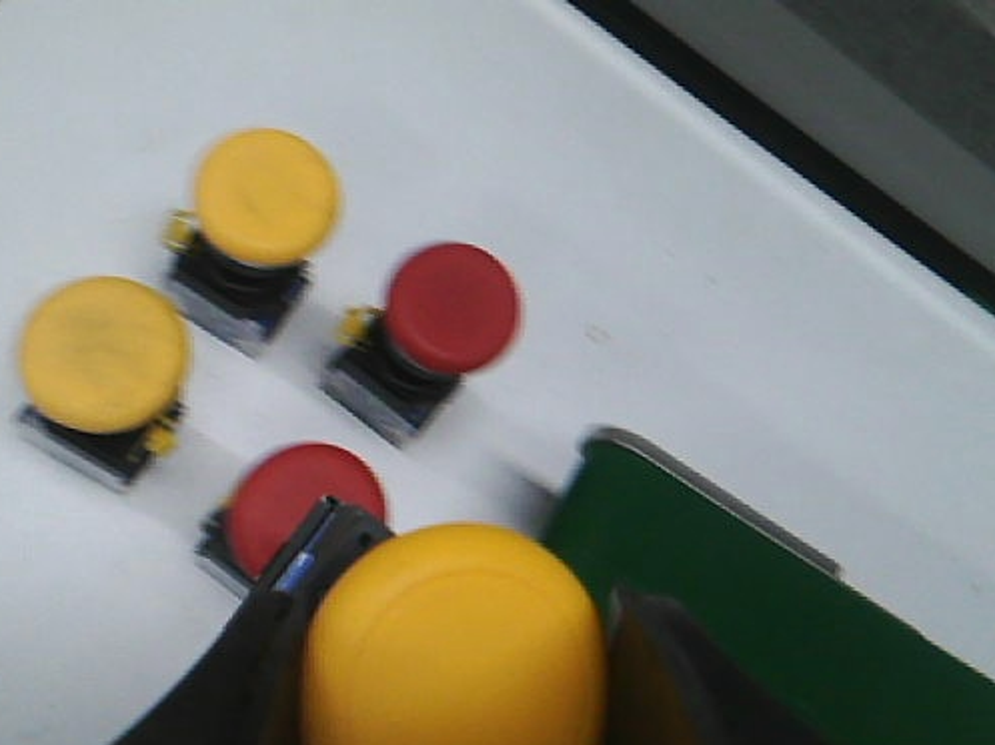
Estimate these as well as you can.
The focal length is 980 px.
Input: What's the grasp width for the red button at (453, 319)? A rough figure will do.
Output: Approx. 3 cm.
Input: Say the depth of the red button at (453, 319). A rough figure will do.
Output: Approx. 26 cm.
